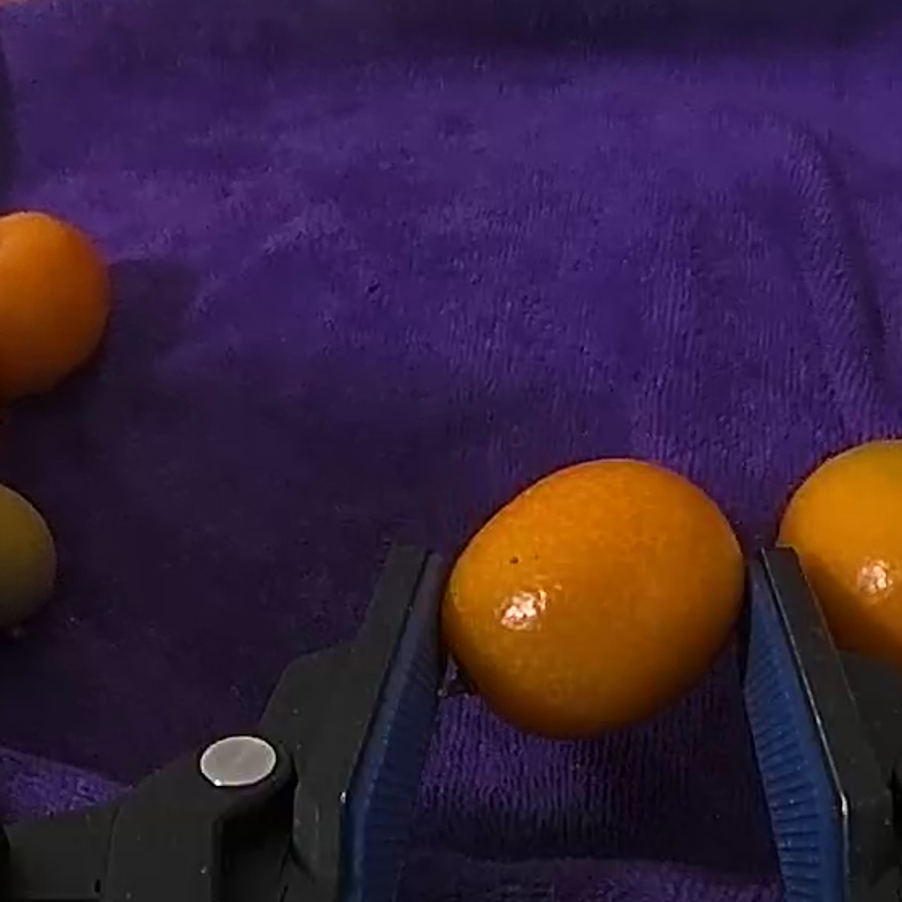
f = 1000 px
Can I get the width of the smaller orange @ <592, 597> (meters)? Around 0.03 m.
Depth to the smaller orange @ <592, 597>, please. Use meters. Around 0.10 m.
